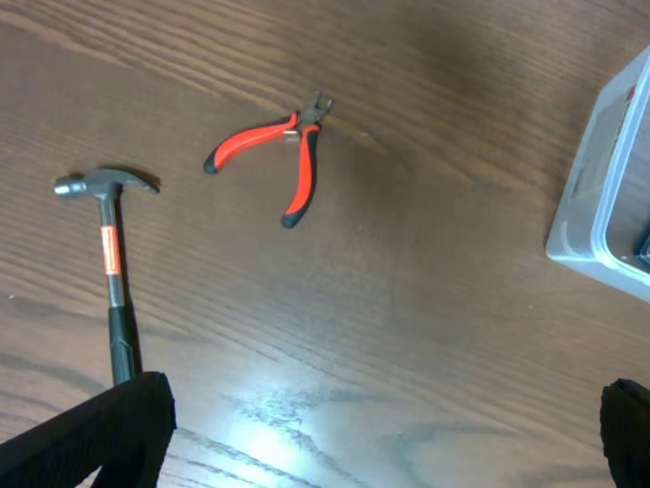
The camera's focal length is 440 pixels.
<question>If someone at the camera is told to take the leftmost of the two, which do they pick, the pliers at (299, 124) or the hammer at (102, 183)?</question>
<answer>The hammer</answer>
<question>In 'from the camera, the pliers at (299, 124) is on the ___ of the hammer at (102, 183)', which option is incorrect, left or right?</question>
<answer>Left</answer>
